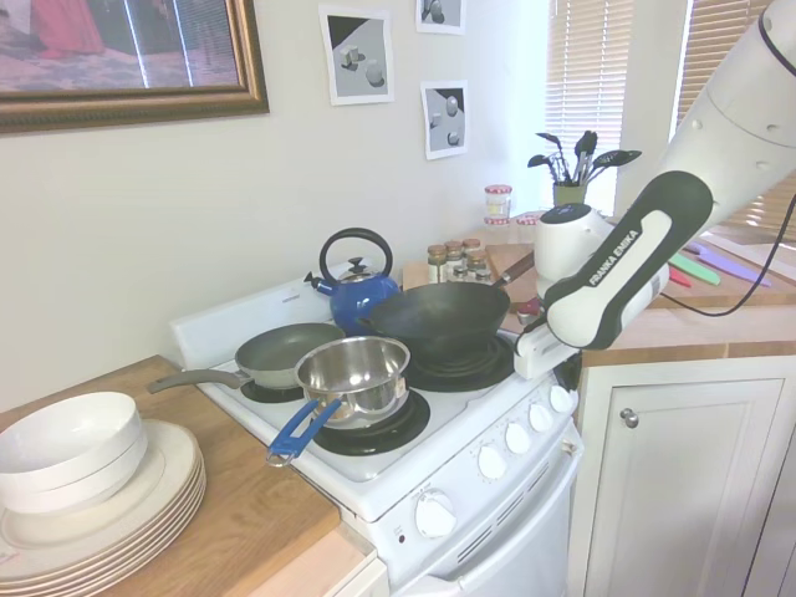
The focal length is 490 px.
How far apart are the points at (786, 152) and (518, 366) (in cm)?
44.5
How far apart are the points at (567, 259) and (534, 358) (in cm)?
16.5
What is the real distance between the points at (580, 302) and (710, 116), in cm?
22.3
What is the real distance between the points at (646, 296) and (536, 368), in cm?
21.3
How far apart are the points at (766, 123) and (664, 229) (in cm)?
11.3
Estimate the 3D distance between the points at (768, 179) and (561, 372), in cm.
45.6
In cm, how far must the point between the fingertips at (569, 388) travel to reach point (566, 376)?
5.4
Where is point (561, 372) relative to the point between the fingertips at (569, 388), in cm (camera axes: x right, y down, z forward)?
-2.5, -3.4, -3.6
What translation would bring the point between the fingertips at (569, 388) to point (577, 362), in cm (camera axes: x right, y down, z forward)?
0.0, -5.1, -4.2
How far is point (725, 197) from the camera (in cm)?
43.8
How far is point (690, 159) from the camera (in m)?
0.44
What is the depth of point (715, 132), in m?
0.43
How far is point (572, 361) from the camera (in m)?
0.81
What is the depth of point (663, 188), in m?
0.46
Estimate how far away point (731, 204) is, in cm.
44.4
